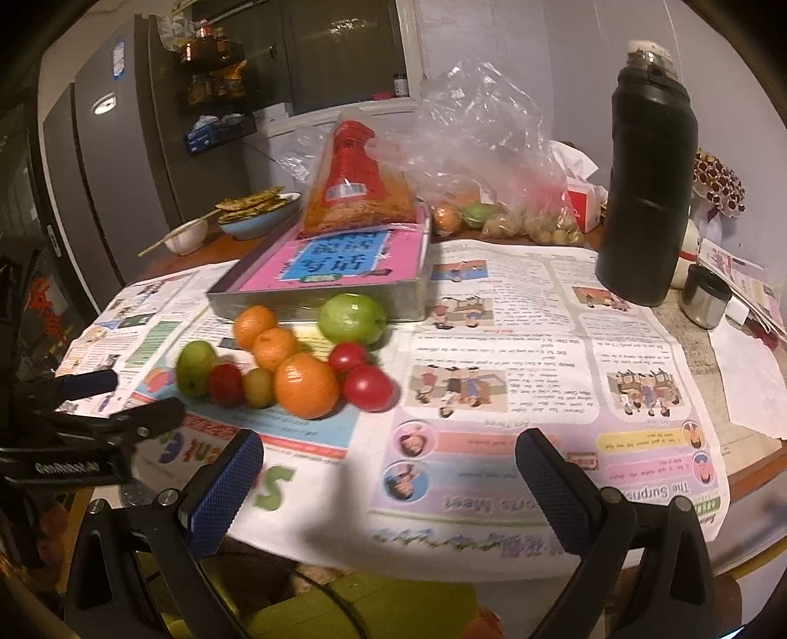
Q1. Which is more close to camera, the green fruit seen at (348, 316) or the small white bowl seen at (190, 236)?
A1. The green fruit.

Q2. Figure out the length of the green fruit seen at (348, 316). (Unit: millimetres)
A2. 52 mm.

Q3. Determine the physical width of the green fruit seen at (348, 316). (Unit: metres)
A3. 0.036 m.

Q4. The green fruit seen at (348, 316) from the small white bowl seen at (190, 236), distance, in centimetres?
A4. 53.7 cm.

